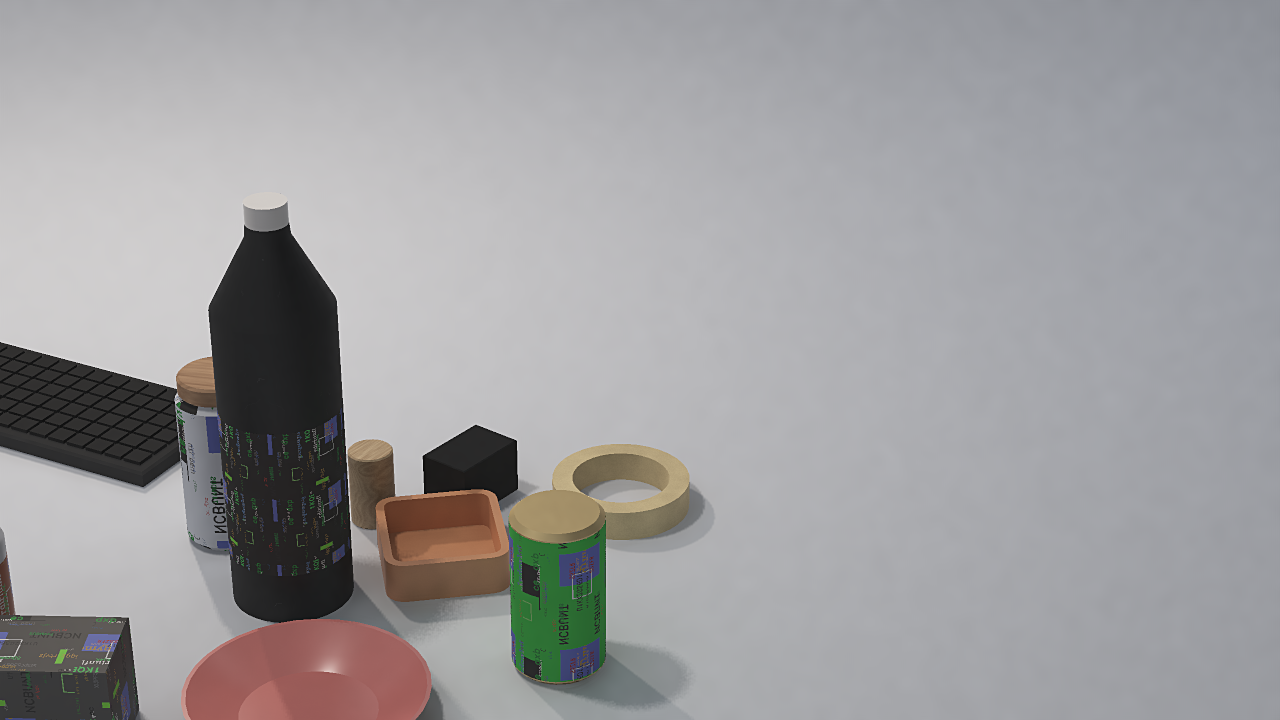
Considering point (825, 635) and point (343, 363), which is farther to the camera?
point (343, 363)

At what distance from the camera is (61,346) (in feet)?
6.72

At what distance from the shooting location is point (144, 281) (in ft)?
7.11

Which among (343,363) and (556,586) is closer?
(556,586)

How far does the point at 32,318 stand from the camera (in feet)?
6.88

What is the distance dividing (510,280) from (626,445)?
375mm

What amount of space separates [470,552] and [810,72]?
110.4cm

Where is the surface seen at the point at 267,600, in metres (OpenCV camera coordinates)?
(-0.267, 0.172, 1.654)

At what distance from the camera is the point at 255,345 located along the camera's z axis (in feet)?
5.11

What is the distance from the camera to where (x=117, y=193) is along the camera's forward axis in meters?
2.35

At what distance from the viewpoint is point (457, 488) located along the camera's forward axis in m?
1.78

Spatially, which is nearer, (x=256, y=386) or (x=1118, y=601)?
(x=256, y=386)

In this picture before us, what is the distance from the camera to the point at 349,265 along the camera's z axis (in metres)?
2.20

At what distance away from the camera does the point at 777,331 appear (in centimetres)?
208.3

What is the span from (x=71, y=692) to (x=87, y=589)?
226 mm

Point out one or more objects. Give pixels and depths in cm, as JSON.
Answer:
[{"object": "bottle", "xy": [281, 424], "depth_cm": 158.7}, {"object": "can", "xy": [558, 586], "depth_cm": 155.4}]

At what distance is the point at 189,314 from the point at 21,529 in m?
0.38

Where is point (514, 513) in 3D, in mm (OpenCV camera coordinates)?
(-85, 104, 1562)
